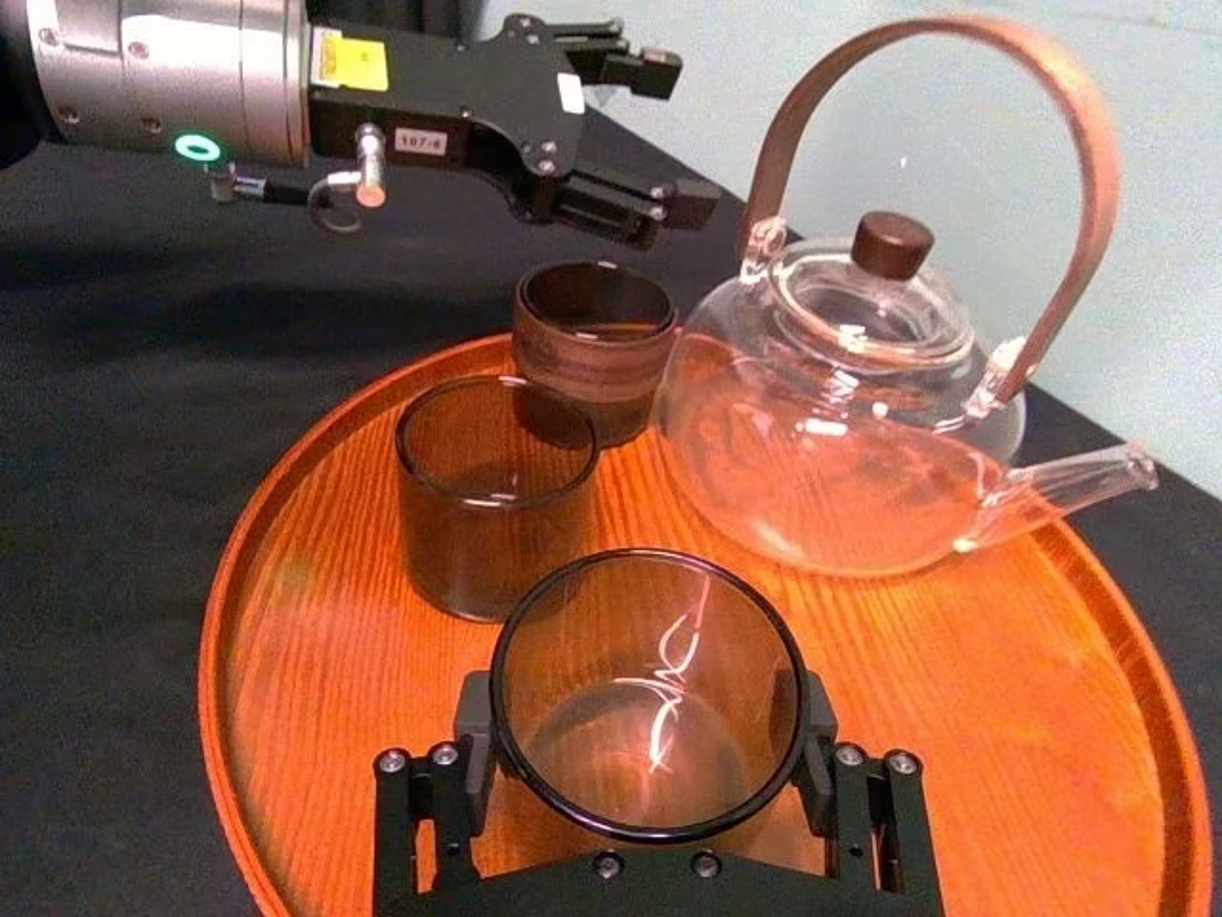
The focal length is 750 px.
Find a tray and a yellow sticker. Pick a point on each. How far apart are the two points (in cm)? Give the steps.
Tray: at (1007, 663), depth: about 27.9 cm
Yellow sticker: at (354, 62), depth: about 27.7 cm
Gap in the image plane: about 33.1 cm
Depth gap = 27.9 - 27.7 = 0.2 cm
Total distance = sqrt(gap in the image plane^2 + depth gap^2) = sqrt(33.1^2 + 0.2^2) = 33.1 cm
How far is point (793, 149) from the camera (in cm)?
28.9
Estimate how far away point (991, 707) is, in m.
0.264
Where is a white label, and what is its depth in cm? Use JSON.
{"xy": [409, 142], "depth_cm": 28.4}
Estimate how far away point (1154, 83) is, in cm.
36.9
